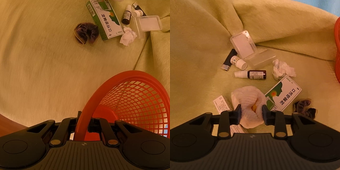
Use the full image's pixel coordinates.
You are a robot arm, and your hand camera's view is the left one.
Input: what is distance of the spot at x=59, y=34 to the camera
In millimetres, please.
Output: 243 mm
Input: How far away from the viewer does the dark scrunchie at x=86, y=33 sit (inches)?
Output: 9.2 in
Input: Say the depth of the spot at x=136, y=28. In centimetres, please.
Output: 27.4 cm
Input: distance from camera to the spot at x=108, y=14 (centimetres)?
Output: 23.3 cm
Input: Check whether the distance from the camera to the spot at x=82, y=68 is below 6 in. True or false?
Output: false
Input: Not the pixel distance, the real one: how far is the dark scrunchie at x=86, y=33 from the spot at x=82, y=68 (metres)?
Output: 0.098 m
